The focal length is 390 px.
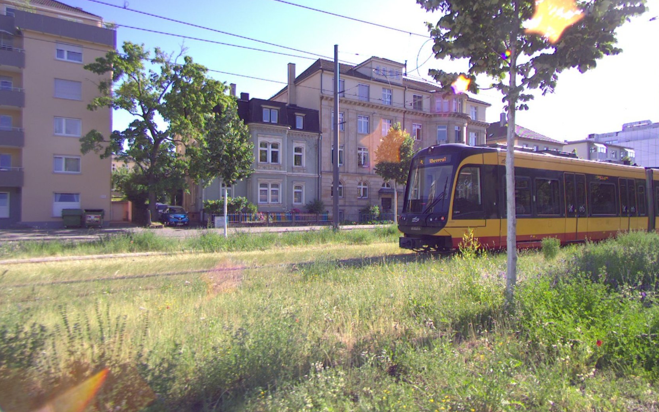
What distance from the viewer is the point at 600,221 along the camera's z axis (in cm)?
1557

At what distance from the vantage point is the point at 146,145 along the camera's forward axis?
32097 millimetres

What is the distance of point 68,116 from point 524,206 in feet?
104

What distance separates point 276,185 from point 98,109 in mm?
16430

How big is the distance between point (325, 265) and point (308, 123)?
3515 cm

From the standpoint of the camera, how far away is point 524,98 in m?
5.08

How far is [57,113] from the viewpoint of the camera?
29.0 meters

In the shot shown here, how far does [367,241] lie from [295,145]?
104ft

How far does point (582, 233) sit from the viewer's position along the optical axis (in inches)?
582

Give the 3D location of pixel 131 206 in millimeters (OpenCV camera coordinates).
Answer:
(-22485, 9, 43676)

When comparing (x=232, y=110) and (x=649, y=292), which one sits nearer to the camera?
(x=649, y=292)

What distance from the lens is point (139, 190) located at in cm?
3478

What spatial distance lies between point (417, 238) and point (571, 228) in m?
6.67

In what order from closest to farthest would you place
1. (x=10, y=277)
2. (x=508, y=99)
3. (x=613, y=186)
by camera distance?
(x=508, y=99)
(x=10, y=277)
(x=613, y=186)

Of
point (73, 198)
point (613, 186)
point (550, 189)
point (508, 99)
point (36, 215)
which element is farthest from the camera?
point (73, 198)

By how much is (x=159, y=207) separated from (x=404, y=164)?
30184 millimetres

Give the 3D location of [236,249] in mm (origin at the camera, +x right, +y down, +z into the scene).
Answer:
(-2980, 1346, 12390)

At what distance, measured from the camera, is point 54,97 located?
94.5ft

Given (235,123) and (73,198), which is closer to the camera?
(235,123)

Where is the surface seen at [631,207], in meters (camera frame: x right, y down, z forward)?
(13.17, 0.06, 17.23)

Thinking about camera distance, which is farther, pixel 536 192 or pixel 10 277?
pixel 536 192

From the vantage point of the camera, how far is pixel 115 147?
26.3 metres

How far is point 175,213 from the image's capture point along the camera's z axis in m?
32.3
